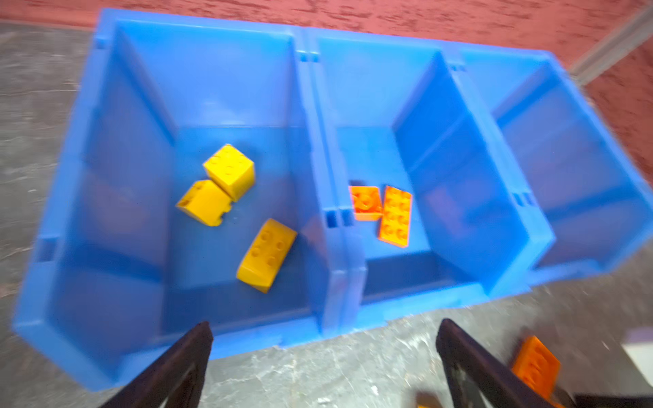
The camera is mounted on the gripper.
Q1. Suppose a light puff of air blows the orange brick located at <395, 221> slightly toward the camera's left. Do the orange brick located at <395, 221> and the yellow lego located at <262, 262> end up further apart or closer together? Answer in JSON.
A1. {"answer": "closer together"}

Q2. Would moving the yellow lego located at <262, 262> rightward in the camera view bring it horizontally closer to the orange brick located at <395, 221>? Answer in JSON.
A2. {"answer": "yes"}

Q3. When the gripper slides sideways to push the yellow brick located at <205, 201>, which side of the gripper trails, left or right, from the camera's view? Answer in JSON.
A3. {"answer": "right"}

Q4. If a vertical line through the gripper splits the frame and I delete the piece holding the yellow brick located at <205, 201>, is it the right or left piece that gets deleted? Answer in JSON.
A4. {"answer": "left"}

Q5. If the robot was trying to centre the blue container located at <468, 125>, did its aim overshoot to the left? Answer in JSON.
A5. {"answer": "yes"}

